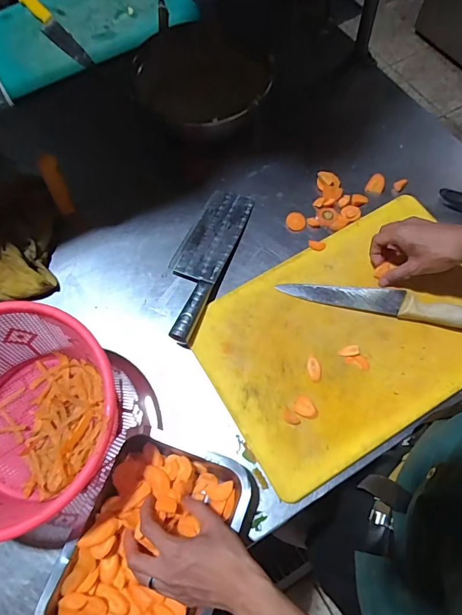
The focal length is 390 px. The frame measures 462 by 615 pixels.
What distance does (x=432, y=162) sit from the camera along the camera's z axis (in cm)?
70.3

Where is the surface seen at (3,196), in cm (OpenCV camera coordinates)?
(-36.3, -17.6, 64.8)

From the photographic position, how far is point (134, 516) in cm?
47.1

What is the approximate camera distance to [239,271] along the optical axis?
637 millimetres

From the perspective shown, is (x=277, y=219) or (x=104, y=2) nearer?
(x=277, y=219)

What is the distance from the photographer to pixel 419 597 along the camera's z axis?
0.297 metres

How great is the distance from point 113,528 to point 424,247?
1.752 feet

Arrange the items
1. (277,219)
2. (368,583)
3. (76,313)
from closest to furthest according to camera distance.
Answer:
1. (368,583)
2. (76,313)
3. (277,219)

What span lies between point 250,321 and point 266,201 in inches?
9.13

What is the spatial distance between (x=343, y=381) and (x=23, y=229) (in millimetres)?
561

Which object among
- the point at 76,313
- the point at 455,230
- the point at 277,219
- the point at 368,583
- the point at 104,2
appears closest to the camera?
the point at 368,583

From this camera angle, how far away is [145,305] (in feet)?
2.040

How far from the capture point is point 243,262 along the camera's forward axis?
64.2 cm

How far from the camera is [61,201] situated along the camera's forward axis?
0.660 meters

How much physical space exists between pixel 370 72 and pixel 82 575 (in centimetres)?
97.0

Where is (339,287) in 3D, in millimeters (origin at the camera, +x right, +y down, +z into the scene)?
(164, -30, 593)

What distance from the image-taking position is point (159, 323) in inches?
23.96

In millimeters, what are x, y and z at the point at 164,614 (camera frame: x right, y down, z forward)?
(-77, 356, 437)

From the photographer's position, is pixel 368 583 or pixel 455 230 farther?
pixel 455 230

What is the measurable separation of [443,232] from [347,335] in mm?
185

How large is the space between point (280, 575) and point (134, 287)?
104.1 centimetres

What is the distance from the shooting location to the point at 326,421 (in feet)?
1.723

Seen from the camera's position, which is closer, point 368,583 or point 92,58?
point 368,583
